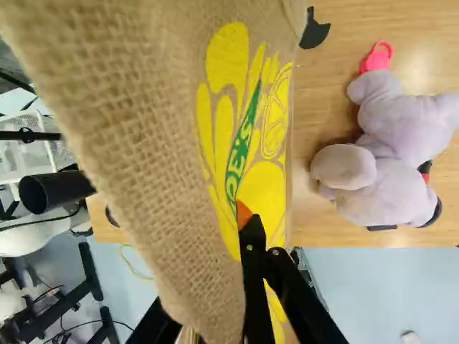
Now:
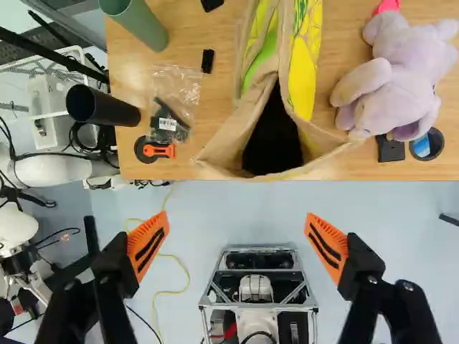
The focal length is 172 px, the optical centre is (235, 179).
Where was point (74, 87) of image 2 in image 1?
[24, 179]
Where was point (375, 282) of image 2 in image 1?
on the gripper
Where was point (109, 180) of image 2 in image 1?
[91, 228]
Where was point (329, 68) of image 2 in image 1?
[309, 130]
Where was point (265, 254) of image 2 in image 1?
hidden
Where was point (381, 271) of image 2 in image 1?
on the gripper
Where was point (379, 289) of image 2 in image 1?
on the gripper
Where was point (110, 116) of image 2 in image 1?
[69, 199]
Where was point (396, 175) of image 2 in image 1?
[388, 242]
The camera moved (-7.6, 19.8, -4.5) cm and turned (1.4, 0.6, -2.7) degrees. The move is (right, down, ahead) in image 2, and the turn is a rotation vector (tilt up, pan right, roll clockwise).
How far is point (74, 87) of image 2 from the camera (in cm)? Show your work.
In image 1: (24, 179)
Lens distortion: too large to triangulate
Depth by eye ≈ 38.7 cm
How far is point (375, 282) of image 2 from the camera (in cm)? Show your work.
In image 1: it moves with the camera, so can't triangulate
Depth by eye ≈ 7.5 cm
